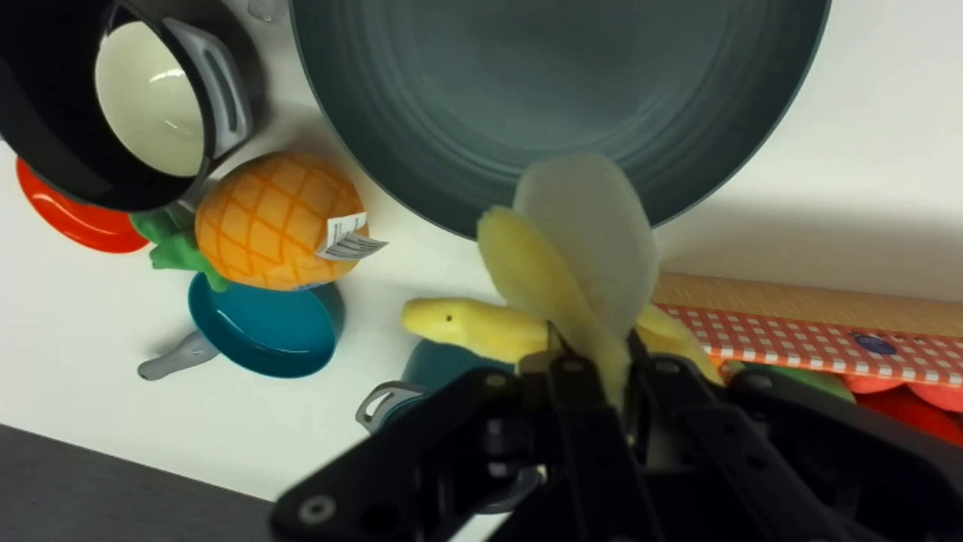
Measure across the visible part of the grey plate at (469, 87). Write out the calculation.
True span ≈ 24.0 cm
Edges: (329, 118), (779, 118)
Span in the image = 779 - 329 = 450 px
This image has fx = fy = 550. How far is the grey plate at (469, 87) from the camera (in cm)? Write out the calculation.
Depth = focal length × true span / span in the image = 550 × 24.0 / 450 = 29.3 cm
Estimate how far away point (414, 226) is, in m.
0.391
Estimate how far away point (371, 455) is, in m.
0.097
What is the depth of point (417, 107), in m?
0.330
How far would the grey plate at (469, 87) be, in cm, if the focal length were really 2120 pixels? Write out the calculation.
Depth = focal length × true span / span in the image = 2120 × 24.0 / 450 = 113.1 cm
